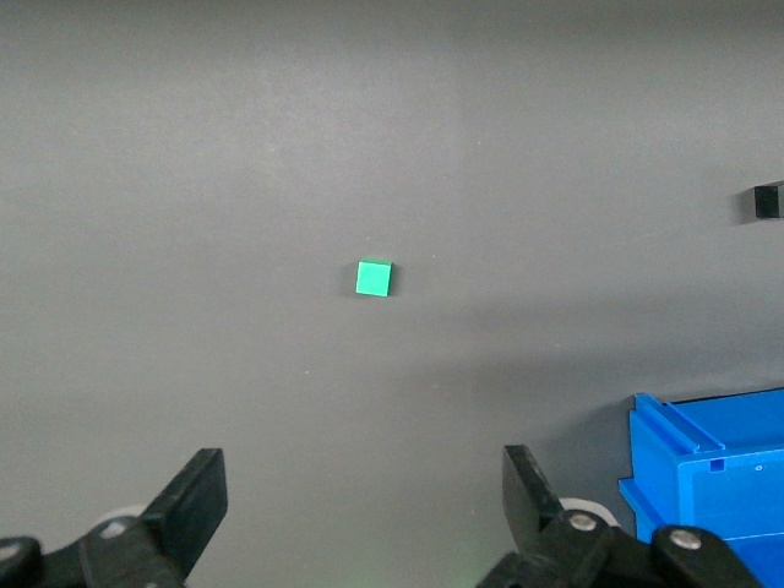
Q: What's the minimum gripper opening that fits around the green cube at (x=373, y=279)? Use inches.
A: 1.5 inches
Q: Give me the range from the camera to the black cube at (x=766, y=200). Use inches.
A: Close to 20.8 inches.
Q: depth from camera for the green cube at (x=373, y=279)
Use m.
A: Somewhere near 0.537 meters.
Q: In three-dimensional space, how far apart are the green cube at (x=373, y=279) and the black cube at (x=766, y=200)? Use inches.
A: The distance is about 17.7 inches.
